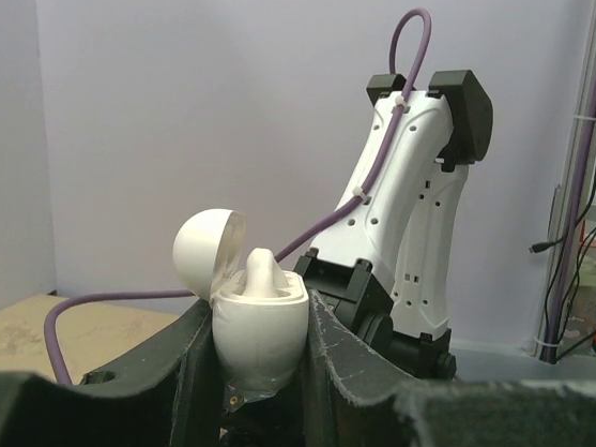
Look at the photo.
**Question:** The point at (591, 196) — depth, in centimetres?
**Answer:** 68.3 cm.

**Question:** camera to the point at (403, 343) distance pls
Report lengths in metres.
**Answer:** 0.476 m.

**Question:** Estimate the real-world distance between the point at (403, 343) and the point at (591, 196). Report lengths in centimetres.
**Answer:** 44.9 cm.

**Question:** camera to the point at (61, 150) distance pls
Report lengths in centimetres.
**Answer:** 89.8 cm.

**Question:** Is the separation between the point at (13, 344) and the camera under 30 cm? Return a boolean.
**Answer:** False

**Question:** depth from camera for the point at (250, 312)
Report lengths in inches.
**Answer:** 3.9 in.

